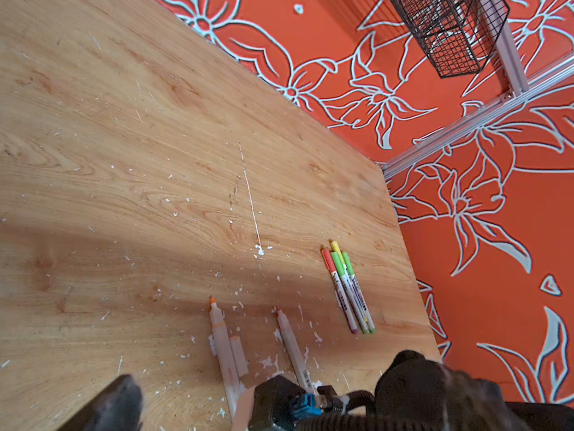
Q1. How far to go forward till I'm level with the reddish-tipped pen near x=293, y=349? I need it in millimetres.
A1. About 219 mm.

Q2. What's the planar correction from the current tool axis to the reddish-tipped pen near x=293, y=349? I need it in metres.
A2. Go 0.011 m right and 0.234 m down.

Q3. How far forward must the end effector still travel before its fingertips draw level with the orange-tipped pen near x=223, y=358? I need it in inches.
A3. Approximately 6.5 in.

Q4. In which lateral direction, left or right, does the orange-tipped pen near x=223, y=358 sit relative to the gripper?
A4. left

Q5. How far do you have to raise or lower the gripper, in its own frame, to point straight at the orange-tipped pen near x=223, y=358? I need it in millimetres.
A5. It's 183 mm down.

